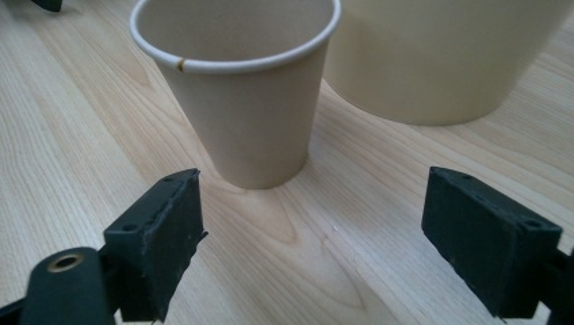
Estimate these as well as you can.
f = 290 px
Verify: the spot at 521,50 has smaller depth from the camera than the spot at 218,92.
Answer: no
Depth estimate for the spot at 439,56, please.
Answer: ~14.0cm
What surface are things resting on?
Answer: A light wood-grain surface.
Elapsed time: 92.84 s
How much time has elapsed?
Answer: 92.84 s
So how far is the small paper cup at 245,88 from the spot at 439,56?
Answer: ~10.3cm
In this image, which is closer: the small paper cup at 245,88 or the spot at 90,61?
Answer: the small paper cup at 245,88
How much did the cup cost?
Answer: Can't tell from the photo.
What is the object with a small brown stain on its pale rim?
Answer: It is a paper cup.
